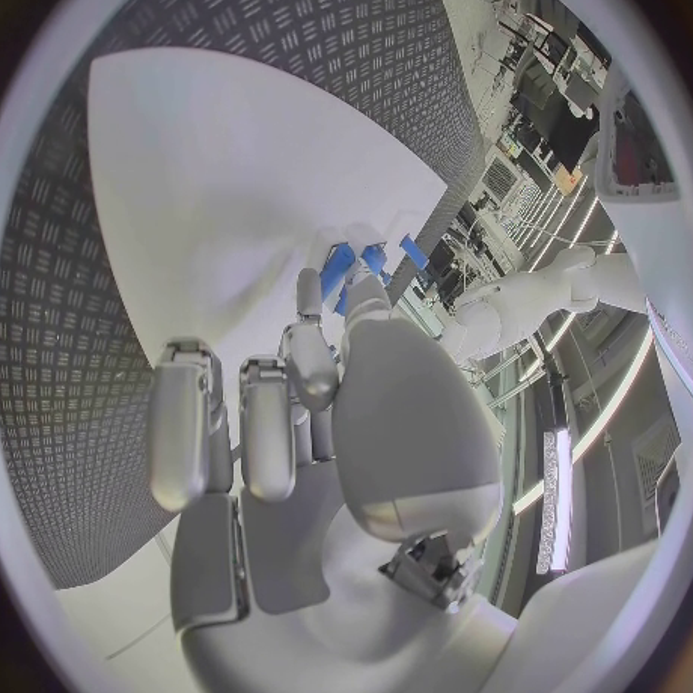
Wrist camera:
- Looking at this photo, what's the depth of the spot at (404, 202) in mm?
- The camera is 191 mm from the spot at (404, 202).
- Along the viewing direction, how far away is the spot at (283, 198) in mm?
- Its depth is about 85 mm.
- Can you tell how far the spot at (407, 252) is from the camera in mm?
- Estimated at 256 mm.
